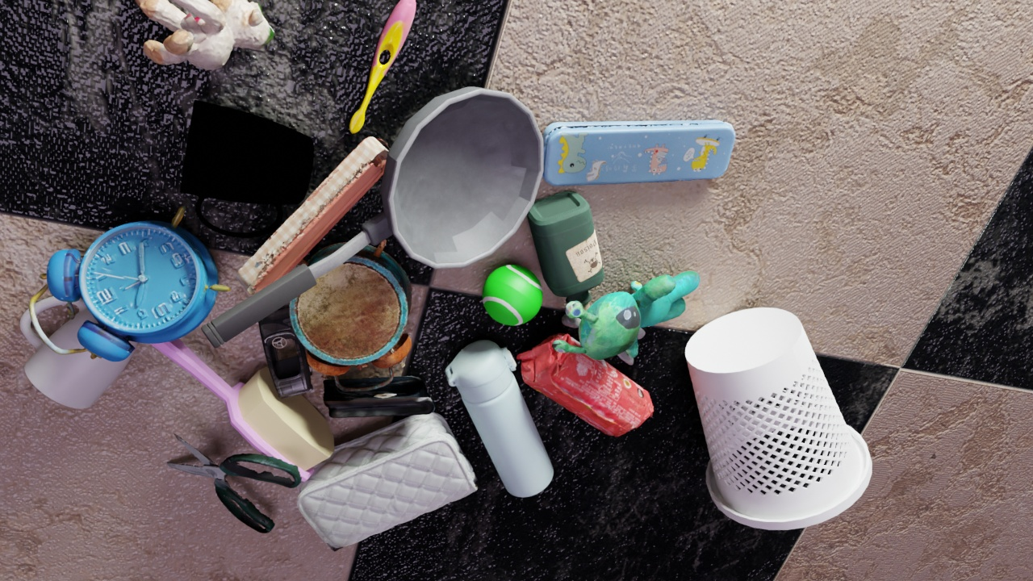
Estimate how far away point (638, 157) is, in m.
0.75
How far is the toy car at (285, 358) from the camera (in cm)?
77.1
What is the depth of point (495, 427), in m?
0.84
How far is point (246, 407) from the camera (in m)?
0.75
